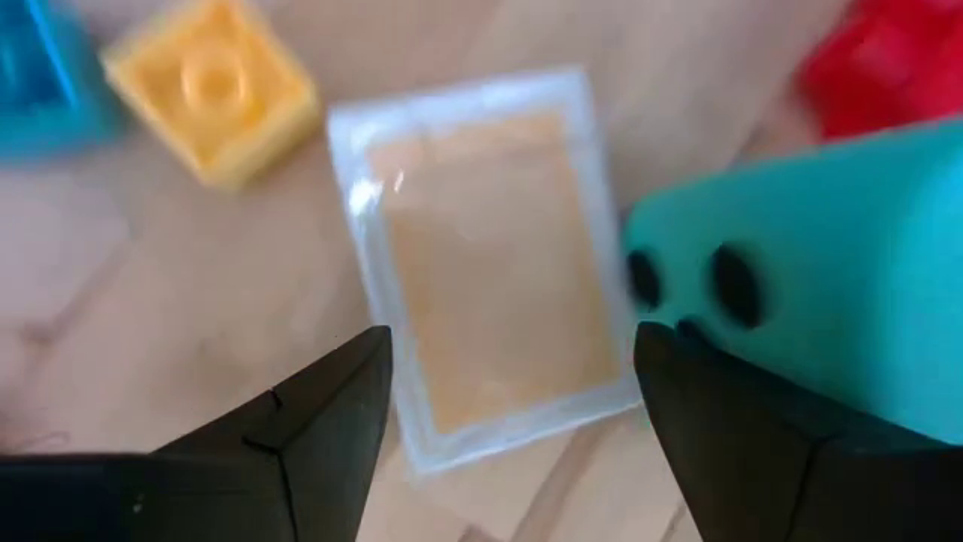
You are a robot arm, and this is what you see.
Operator: If the image were flipped top-to-bottom, would the yellow brick at (211, 83) lie to the right or left of the pale orange card at (489, 271)? Answer in JSON.
Robot: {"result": "left"}
Operator: If the yellow brick at (211, 83) and the pale orange card at (489, 271) swapped places, which way would the pale orange card at (489, 271) have to move across the image, left or right? Answer in JSON.
Robot: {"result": "left"}
Operator: With image rows numbered from the top starting at zero, is the row number of the pale orange card at (489, 271) larger than that of the yellow brick at (211, 83)? Answer in JSON.
Robot: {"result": "yes"}
